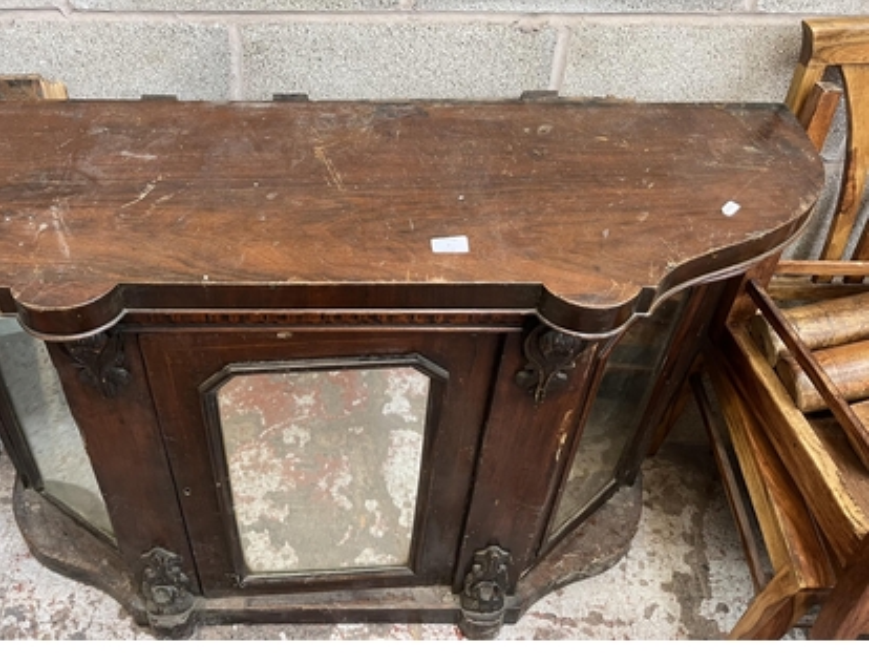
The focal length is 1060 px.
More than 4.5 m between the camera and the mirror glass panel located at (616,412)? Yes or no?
no
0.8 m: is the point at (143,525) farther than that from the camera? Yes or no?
yes
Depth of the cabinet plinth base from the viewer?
2.08 m
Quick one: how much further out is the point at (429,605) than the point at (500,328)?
0.54 m
